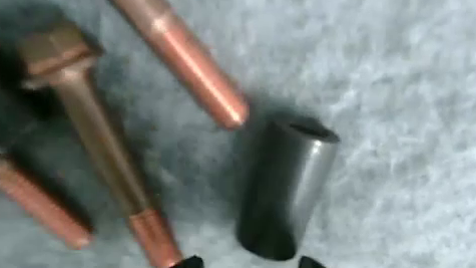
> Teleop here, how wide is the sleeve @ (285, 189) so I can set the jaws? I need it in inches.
approximately 0.8 in
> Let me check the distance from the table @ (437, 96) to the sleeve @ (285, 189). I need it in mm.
approximately 43 mm
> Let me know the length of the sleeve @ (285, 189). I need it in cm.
approximately 3.7 cm
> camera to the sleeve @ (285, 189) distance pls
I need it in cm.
approximately 10.6 cm
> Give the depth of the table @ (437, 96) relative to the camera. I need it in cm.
approximately 10.9 cm
